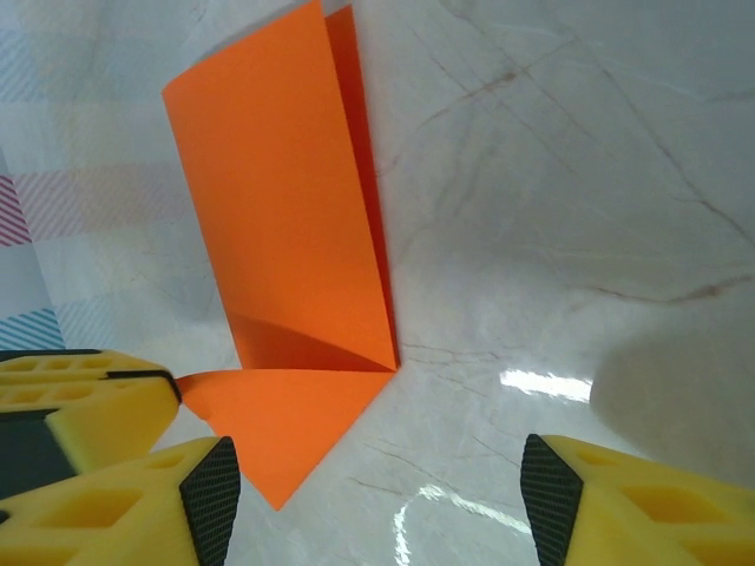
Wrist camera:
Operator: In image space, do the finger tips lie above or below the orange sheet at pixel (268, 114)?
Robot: below
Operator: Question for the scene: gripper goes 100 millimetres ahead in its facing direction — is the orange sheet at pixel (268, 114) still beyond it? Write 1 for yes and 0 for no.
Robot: 0
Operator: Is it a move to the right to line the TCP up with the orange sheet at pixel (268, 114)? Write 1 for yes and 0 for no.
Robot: 0
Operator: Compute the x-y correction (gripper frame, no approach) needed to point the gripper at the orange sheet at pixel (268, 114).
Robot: 34 millimetres to the left, 56 millimetres up
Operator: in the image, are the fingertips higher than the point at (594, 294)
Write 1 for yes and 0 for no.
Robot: 0
